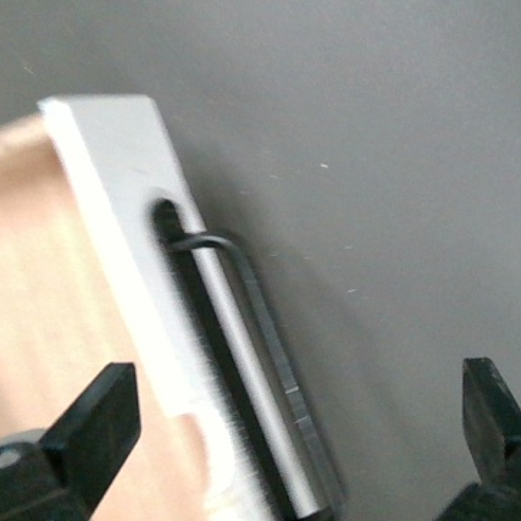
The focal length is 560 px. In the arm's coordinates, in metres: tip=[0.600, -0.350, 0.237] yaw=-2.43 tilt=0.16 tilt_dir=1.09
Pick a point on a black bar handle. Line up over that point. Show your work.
Black bar handle: at (262, 366)
Going straight down, the gripper lands at: (373, 224)
Offset right in the image ≈ -0.042 m
Offset up in the image ≈ -0.041 m
Image right, in the arm's axes = (cos(yaw), sin(yaw)) = (cos(-2.43), sin(-2.43)) = (-0.757, -0.653)
Image up, in the arm's axes = (-sin(yaw), cos(yaw)) = (0.653, -0.757)
Move = offset right × image right + offset up × image up = -0.042 × (-0.757, -0.653) + (-0.041) × (0.653, -0.757) = (0.005, 0.058) m
Goal = tip + move = (0.600, -0.350) + (0.005, 0.058) = (0.605, -0.292) m
Distance to move = √(0.005² + 0.058²) = 0.058 m
Lined up before the move (within 0.02 m)? 0.058 ≥ 0.02, so no
